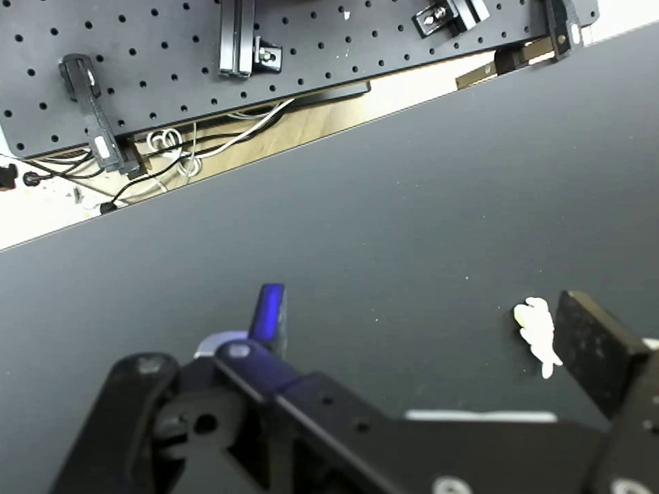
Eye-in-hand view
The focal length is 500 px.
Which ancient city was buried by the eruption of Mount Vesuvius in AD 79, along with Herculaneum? Pompeii
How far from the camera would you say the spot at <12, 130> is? approx. 45.2 centimetres
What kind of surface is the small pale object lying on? A smooth dark grey tabletop
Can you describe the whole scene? A smooth dark grey surface fills most of the view, with a small whitish object lying on the right side. Black mechanical parts, blurry and close to the camera, cover the bottom edge. At the top there is a dark board full of holes with metal fittings, and black and white cables lie in the gap beside it.
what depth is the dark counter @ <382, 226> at approx. 56.4 centimetres
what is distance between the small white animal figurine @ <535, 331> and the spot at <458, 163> approx. 22.6 centimetres
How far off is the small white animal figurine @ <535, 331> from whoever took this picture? approx. 61.2 centimetres
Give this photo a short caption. Small pale object near a robot gripper
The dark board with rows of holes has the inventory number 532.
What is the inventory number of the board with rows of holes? The board's inventory number is 532.
